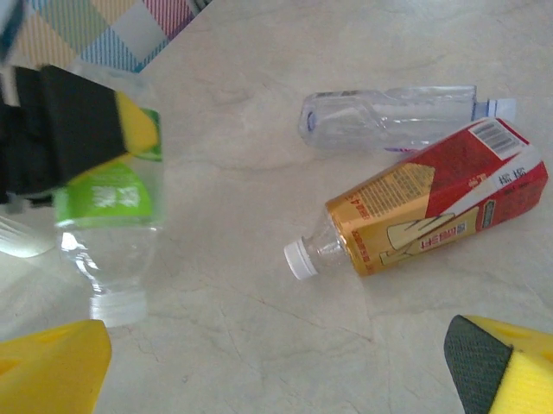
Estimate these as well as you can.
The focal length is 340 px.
If this image were shown on a transparent display and viewed from its back, is the orange-and-red bottle at (432, 207) to the right or left of the green-labelled bottle at (108, 216)? Format: JSON
=> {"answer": "left"}
If you scanned the image starting at its left edge, which would you reach last, the green-labelled bottle at (108, 216) or the orange-and-red bottle at (432, 207)? Format: JSON
=> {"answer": "the orange-and-red bottle"}
